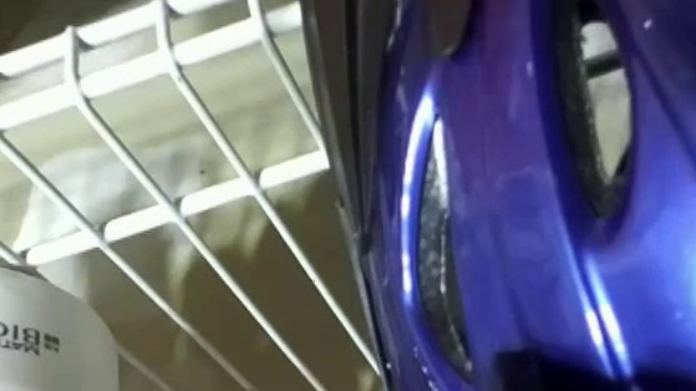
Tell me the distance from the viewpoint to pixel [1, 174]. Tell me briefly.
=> Somewhere near 266 millimeters.
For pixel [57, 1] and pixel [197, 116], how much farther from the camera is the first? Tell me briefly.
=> My estimate is 258 millimeters.
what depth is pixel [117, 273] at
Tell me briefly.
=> About 304 millimeters.
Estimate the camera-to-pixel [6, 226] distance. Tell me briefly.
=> It's 282 millimeters away.
